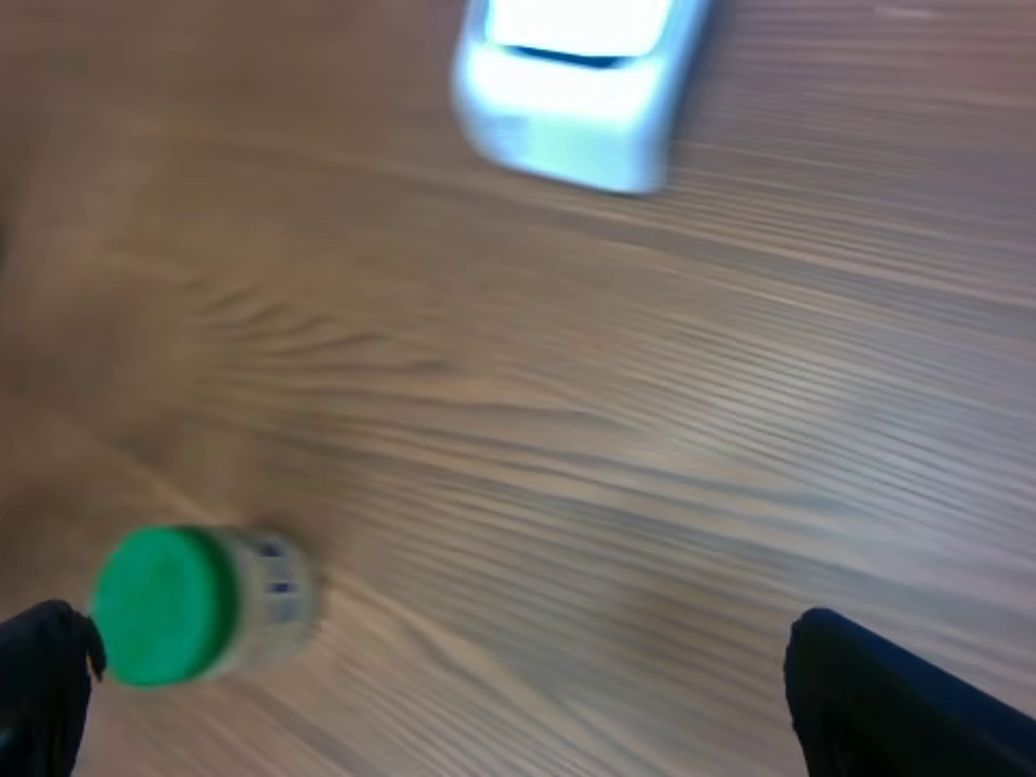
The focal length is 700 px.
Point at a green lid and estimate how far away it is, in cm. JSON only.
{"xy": [165, 585], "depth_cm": 28.9}
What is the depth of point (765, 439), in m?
0.292
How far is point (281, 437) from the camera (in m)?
0.384
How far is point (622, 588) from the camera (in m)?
0.301
